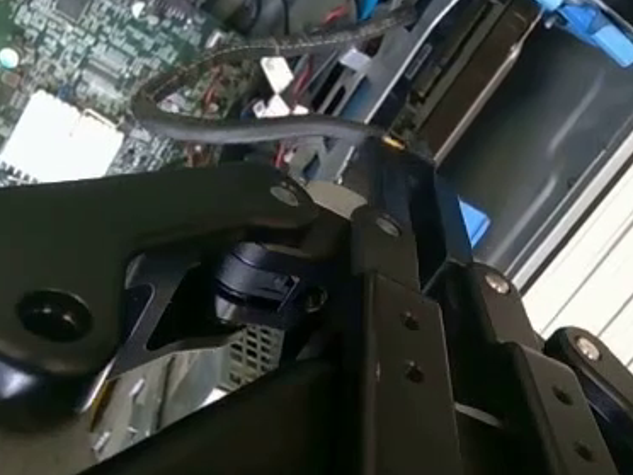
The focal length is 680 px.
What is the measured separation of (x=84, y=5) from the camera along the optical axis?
312mm

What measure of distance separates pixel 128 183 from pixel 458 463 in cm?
5.8

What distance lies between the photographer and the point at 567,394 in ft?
0.31

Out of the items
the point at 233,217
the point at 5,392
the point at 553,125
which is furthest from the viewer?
the point at 553,125

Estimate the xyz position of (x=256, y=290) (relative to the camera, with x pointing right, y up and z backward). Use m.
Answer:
(-0.009, -0.008, -0.110)

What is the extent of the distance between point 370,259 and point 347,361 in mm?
25

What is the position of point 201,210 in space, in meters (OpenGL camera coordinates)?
(-0.017, 0.004, -0.100)

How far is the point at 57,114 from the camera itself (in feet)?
1.08

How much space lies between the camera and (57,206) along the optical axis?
87 millimetres

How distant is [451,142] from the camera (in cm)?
21.8

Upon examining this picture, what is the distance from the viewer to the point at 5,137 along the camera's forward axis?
1.099ft

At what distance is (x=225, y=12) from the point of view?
32.4 cm

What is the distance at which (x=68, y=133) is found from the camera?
1.094 ft

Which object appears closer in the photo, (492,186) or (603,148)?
(603,148)

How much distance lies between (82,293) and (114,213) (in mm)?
17

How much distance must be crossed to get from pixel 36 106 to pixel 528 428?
0.985 ft

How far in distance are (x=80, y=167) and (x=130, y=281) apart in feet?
0.88

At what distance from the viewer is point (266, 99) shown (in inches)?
11.60

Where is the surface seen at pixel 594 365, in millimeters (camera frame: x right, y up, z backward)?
(48, -22, -112)

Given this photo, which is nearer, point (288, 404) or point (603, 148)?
point (288, 404)

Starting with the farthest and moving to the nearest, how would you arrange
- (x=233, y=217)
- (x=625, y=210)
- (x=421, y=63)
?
(x=625, y=210) > (x=421, y=63) > (x=233, y=217)

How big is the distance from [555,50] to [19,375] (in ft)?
0.84

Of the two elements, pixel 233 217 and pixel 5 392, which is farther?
pixel 233 217
